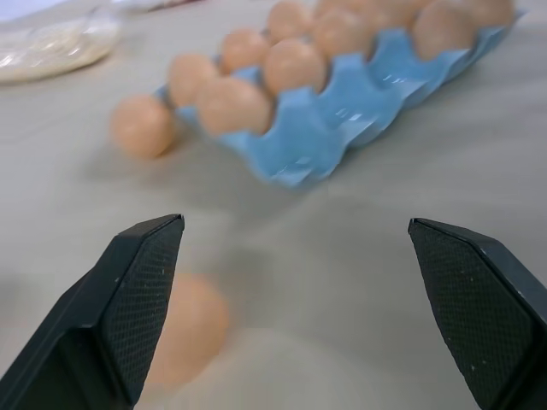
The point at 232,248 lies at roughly 158 mm from the camera.
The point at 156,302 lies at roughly 78 mm from the camera.
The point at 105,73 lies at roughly 350 mm from the camera.
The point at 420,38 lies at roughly 204 mm from the camera.
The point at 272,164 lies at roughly 178 mm from the camera.
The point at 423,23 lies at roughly 204 mm from the camera.
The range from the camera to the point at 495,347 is 65 mm.
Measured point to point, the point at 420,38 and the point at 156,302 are 213 mm apart.
